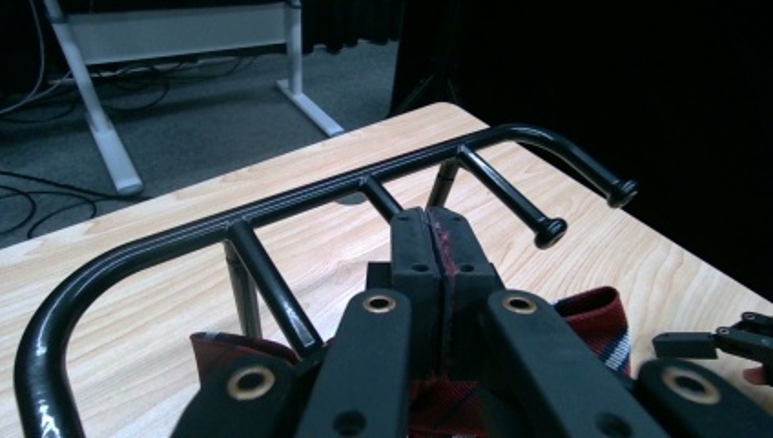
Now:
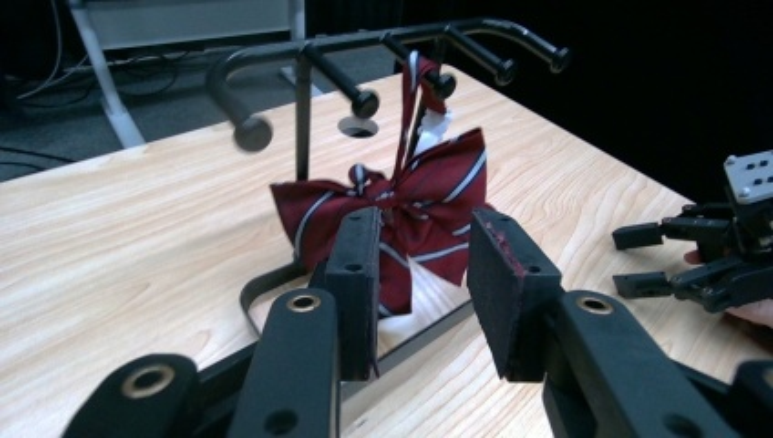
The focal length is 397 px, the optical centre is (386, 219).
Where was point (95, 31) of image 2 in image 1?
[78, 47]
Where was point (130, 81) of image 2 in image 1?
[118, 94]
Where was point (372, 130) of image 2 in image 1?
hidden
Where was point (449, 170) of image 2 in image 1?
hidden
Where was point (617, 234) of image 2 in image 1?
[658, 341]
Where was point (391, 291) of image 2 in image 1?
out of view
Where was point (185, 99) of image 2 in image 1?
[175, 114]
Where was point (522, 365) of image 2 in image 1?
on the gripper
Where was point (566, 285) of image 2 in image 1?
hidden
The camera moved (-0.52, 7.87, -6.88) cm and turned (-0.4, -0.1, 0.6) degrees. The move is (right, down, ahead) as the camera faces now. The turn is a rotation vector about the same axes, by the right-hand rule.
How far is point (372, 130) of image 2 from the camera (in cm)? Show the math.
Same point in image 1: hidden, so can't triangulate
Depth by eye ≈ 48.3 cm
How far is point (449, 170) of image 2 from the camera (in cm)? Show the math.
Same point in image 1: hidden, so can't triangulate
Depth by eye ≈ 22.7 cm
